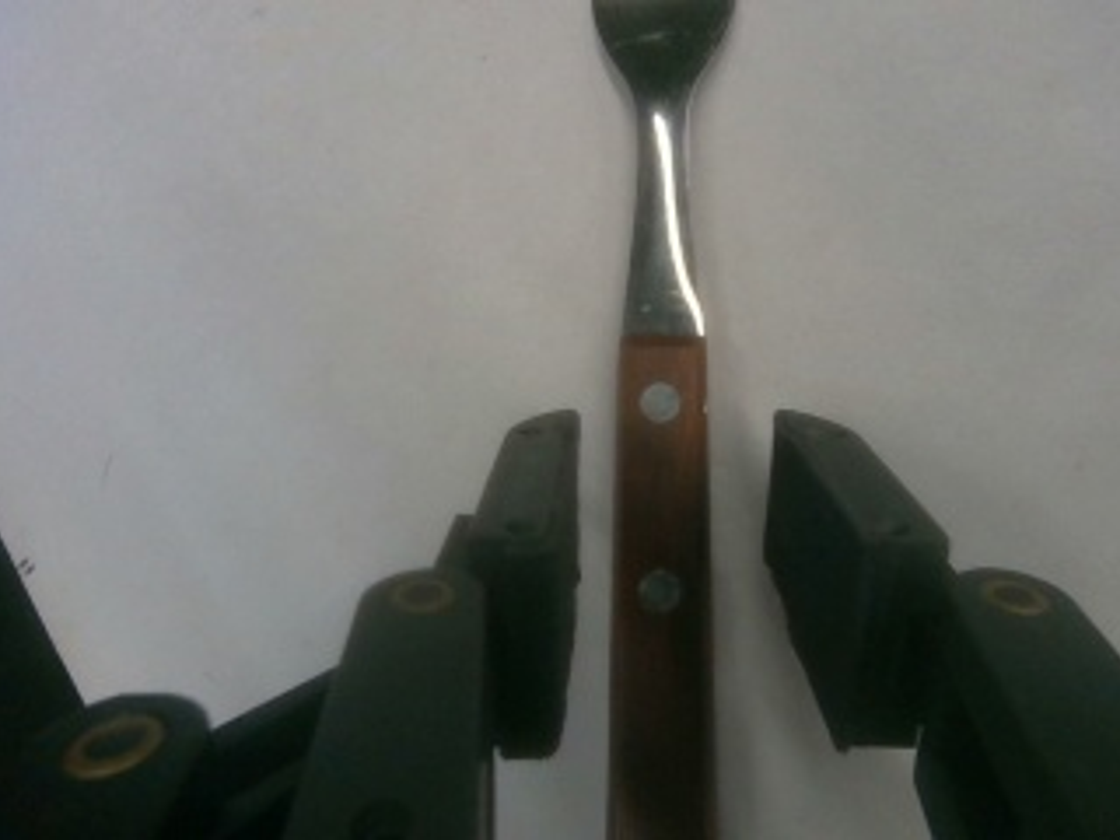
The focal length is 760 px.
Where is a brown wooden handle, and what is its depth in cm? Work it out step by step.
Pixel: (663, 789)
Opposite edges: (614, 588), (708, 588)
Size in the image = 708 − 614 = 94 px
Physical size ≈ 1.1 cm
Distance = focal length × physical size ÷ size in the image = 760 × 1.1 ÷ 94 = 8.9 cm
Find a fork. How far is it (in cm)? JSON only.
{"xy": [666, 428], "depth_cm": 9.9}
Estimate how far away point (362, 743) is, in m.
0.05
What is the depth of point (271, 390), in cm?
13.0
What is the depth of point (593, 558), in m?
0.12
